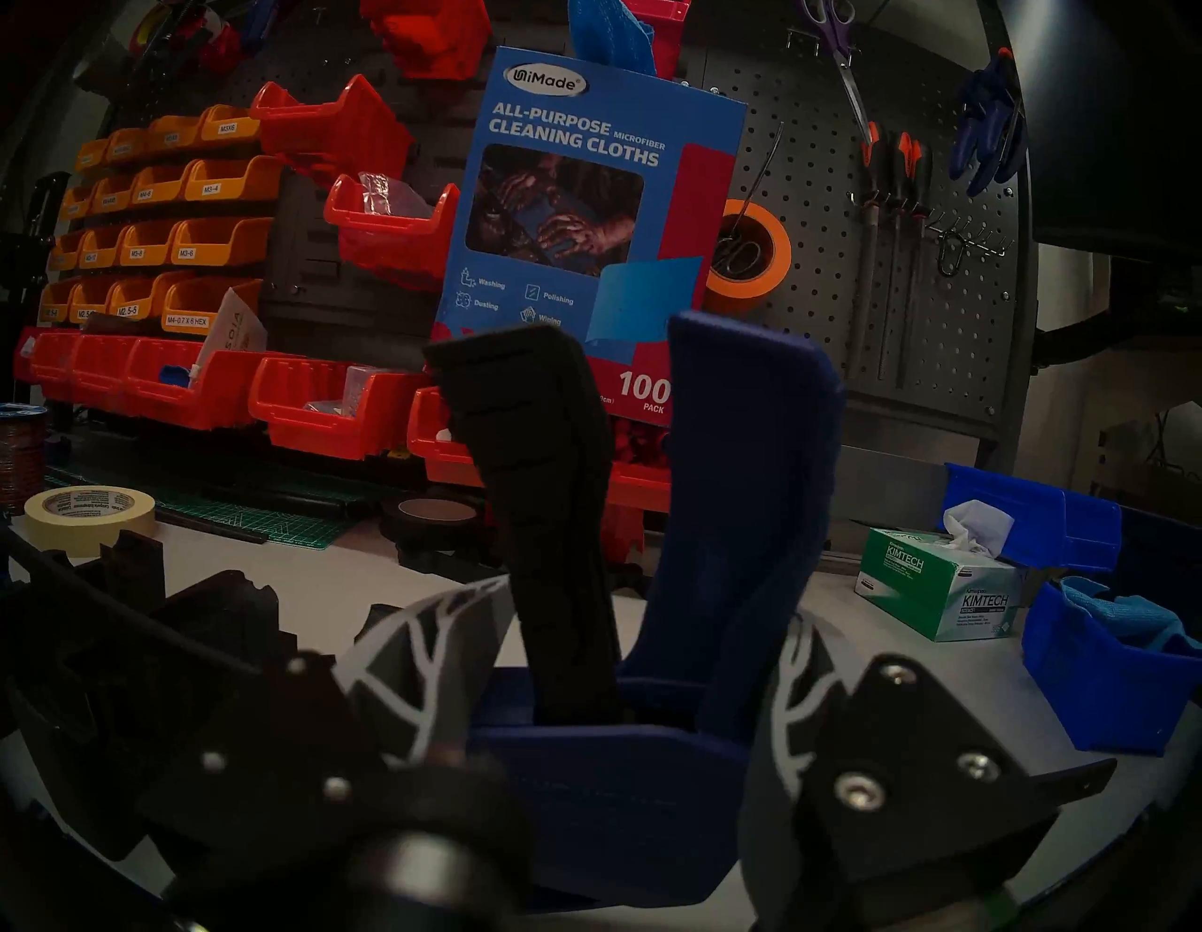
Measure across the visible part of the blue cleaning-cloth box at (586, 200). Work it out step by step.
Actual span ≈ 17.8 cm
Edge pixels: (465, 171), (718, 232)
Span in pixels = √((718 - 465)² + (232 - 171)²) = 260 px
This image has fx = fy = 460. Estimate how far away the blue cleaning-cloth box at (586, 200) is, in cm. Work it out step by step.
Depth = focal length × actual span / span in pixels = 460 × 17.8 / 260 = 31.5 cm
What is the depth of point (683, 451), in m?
0.085
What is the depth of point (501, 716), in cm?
10.1
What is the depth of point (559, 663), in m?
0.097
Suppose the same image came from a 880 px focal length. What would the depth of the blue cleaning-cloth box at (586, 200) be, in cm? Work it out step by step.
Depth = focal length × actual span / span in pixels = 880 × 17.8 / 260 = 60.2 cm
